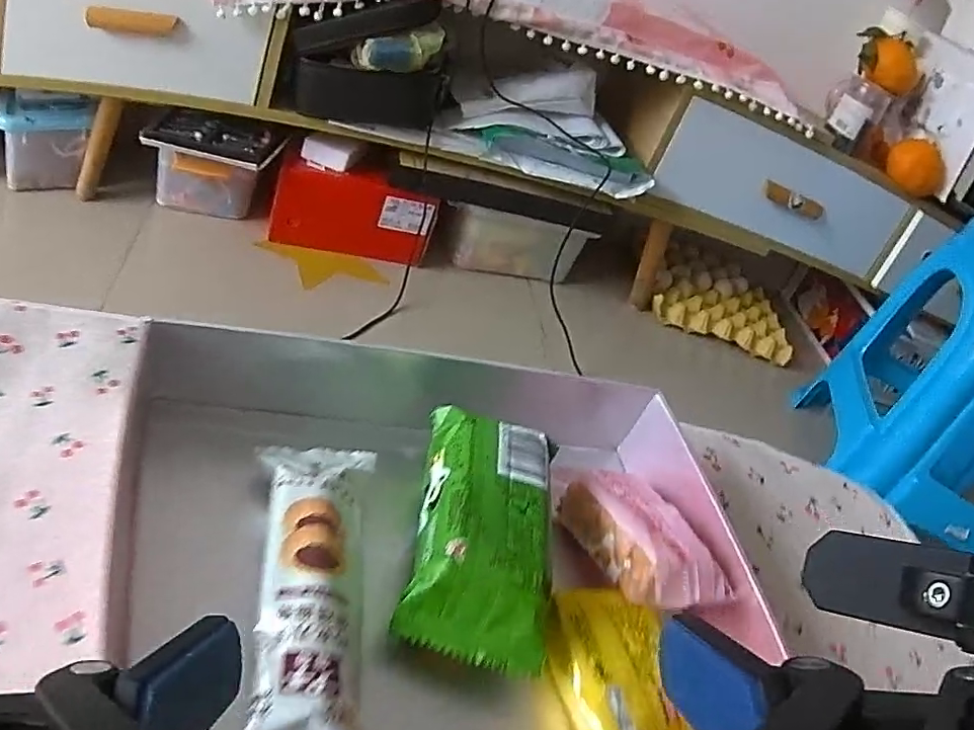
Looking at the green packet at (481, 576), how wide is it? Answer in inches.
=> About 1.9 inches.
